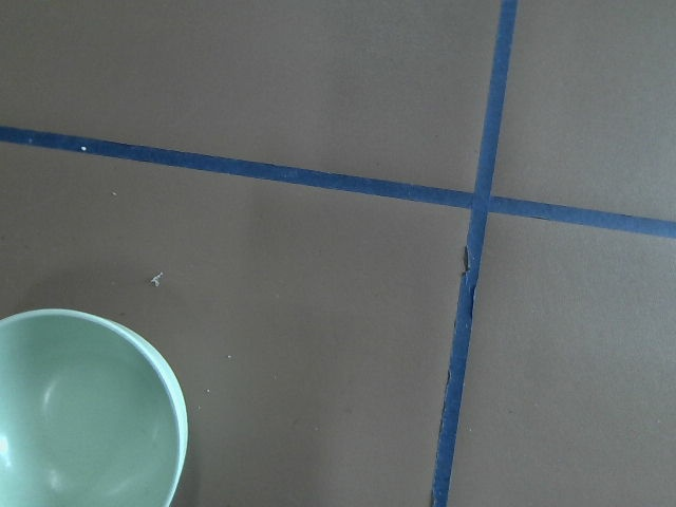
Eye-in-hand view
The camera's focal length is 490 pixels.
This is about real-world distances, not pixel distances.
Between the point at (x=604, y=127) and the point at (x=218, y=213), the distance is 9.6 in.
In camera coordinates, the point at (x=534, y=42) has a depth of 11.9 in.
The camera's distance to the point at (x=604, y=127) comes out to 11.8 in.
